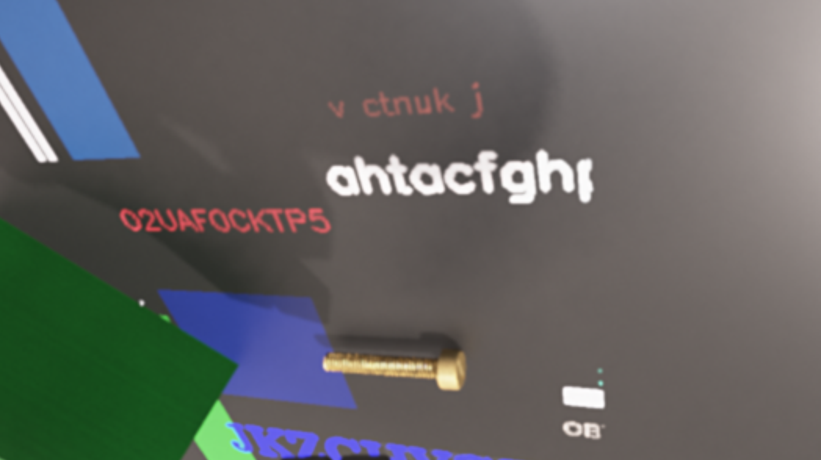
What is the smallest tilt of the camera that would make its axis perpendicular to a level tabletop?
43 deg
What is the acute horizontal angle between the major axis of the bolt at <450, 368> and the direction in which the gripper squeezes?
15 deg
